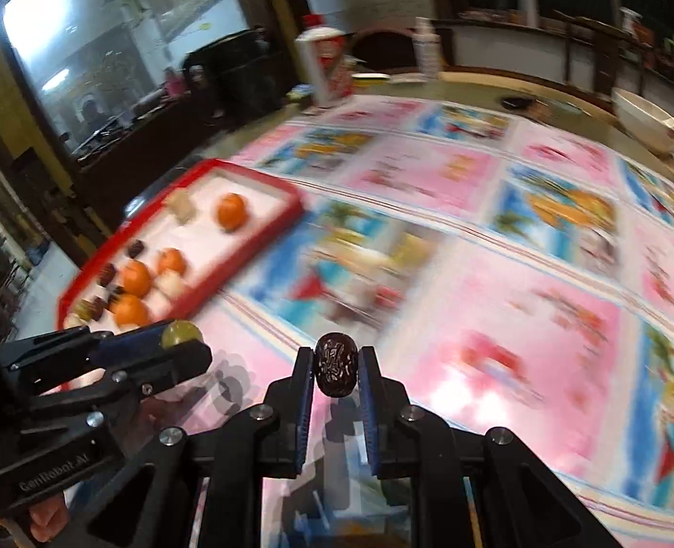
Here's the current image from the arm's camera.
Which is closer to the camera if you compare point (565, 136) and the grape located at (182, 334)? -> grape located at (182, 334)
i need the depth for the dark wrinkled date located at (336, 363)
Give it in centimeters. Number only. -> 11.4
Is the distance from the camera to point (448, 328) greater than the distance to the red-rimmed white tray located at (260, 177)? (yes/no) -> no
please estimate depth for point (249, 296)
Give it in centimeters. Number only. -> 22.4
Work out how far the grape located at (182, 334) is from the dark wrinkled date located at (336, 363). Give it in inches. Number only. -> 3.2
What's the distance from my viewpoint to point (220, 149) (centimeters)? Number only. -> 47.2
